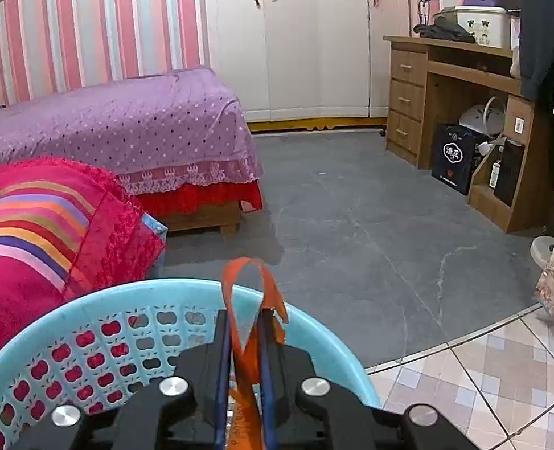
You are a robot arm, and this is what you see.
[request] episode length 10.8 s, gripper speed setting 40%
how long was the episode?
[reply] 10.8 s
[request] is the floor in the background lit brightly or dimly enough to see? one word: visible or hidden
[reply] Visible
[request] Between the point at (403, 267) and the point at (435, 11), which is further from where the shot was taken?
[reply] the point at (435, 11)
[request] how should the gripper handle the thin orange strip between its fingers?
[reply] Pinch it gently and lift slowly so it doesn't tear or snag on the basket.
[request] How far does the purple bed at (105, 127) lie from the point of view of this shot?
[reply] 94.9 cm
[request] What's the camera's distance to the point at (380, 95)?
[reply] 253.3 cm
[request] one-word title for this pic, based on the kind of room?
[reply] Bedroom
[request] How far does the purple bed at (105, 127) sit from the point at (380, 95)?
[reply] 219.0 cm
